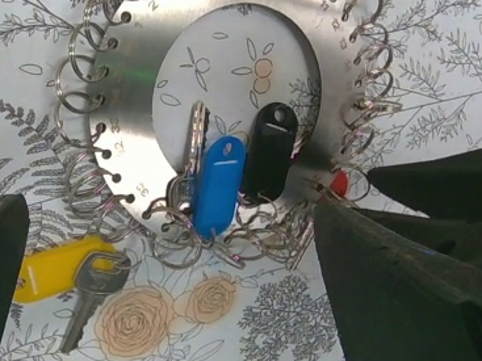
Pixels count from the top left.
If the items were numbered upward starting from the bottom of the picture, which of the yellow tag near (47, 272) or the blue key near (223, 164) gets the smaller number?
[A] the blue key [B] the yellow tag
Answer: [B] the yellow tag
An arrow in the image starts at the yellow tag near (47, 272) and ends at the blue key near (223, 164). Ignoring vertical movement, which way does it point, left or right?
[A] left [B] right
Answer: [B] right
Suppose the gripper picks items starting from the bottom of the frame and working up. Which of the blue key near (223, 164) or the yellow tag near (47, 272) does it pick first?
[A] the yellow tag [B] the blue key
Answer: [A] the yellow tag
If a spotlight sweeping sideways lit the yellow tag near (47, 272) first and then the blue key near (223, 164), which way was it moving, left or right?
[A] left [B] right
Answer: [B] right
